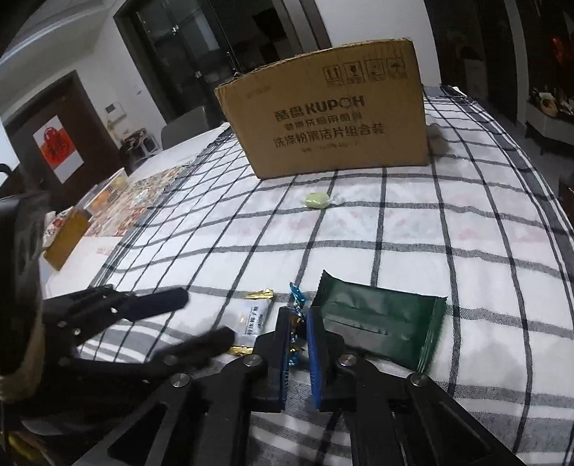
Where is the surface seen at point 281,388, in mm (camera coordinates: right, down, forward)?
(-3, 53, 68)

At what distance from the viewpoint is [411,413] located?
4.9cm

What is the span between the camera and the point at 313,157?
288 millimetres

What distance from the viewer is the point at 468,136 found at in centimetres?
25.9

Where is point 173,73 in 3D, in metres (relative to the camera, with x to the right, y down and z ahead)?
(-0.993, -1.398, 1.546)

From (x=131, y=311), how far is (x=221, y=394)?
0.120 m

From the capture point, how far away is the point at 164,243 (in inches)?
13.08

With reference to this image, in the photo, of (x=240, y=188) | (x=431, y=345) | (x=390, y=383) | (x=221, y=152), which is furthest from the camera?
(x=221, y=152)

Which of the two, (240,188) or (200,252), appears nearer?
(200,252)

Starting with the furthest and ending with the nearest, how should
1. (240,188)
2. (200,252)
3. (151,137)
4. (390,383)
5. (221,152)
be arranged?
(151,137) → (221,152) → (240,188) → (200,252) → (390,383)

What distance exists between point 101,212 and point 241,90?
0.919 metres

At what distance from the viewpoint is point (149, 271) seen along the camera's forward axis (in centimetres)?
29.2

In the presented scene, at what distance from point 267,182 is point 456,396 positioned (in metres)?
0.326

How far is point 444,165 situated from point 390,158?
0.225ft

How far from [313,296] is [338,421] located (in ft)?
0.314

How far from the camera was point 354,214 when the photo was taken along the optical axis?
8.89 inches

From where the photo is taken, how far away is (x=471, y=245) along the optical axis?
151 mm

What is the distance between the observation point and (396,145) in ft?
0.776

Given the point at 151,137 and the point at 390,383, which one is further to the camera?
the point at 151,137

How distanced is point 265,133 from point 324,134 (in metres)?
0.075

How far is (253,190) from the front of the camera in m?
0.333

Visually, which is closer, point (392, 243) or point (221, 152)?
point (392, 243)

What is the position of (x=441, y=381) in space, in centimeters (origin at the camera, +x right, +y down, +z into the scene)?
(9.1, 8.7, 9.8)
